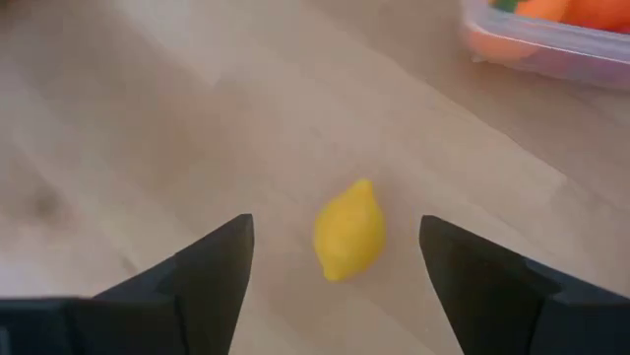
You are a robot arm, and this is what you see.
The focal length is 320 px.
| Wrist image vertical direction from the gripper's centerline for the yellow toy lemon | down |
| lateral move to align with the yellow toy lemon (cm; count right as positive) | 1 |
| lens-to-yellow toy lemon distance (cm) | 18 |
